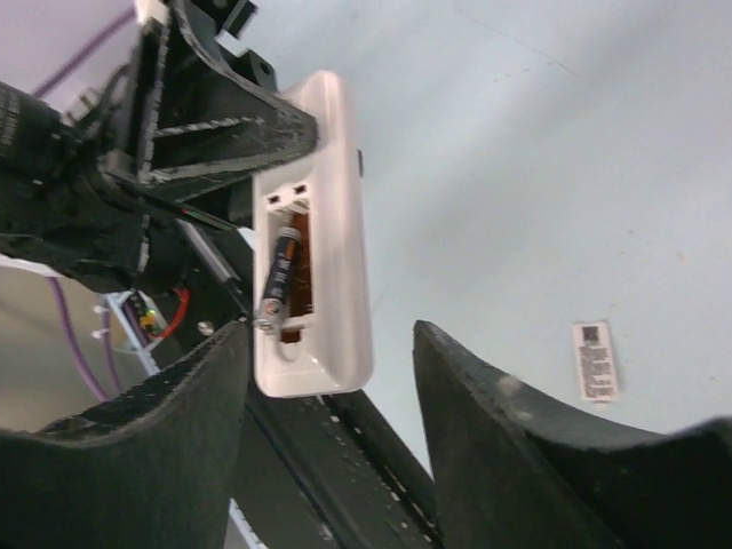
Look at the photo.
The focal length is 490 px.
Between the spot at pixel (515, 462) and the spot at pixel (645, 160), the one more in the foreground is the spot at pixel (515, 462).
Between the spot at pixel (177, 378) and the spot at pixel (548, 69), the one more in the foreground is the spot at pixel (177, 378).
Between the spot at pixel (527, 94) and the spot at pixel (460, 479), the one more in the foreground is the spot at pixel (460, 479).
